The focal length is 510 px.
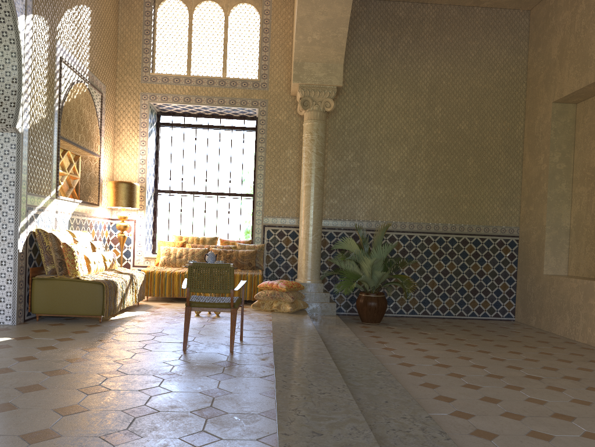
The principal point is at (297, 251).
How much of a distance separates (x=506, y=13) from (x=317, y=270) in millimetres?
8598

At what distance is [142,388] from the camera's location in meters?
5.20

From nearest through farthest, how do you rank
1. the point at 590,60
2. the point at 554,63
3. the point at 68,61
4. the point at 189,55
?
the point at 68,61, the point at 590,60, the point at 554,63, the point at 189,55

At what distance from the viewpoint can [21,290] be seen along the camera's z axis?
28.0 ft

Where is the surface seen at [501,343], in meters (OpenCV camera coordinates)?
(4.20, 1.87, 10.60)

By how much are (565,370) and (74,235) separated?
925 cm

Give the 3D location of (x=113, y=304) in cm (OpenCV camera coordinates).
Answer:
(-328, 93, 917)

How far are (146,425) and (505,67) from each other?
13361 mm

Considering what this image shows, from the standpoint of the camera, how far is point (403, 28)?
13.6 meters

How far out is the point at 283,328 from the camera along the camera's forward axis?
9.12 metres

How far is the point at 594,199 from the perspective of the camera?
11719mm

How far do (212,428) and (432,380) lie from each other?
4.16m

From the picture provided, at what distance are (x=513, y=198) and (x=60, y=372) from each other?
39.7 feet

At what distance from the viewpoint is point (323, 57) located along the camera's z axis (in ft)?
40.4

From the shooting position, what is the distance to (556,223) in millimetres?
12603

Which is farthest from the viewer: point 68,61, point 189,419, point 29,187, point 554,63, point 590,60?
point 554,63

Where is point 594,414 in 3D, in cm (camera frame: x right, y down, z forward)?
(356, 194, 616)

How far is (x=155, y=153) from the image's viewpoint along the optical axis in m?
14.2

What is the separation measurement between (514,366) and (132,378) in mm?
6165

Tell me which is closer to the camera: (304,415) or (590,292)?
(304,415)

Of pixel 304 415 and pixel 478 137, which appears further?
pixel 478 137

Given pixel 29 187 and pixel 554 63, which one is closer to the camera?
pixel 29 187

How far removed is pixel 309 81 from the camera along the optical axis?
12394 millimetres
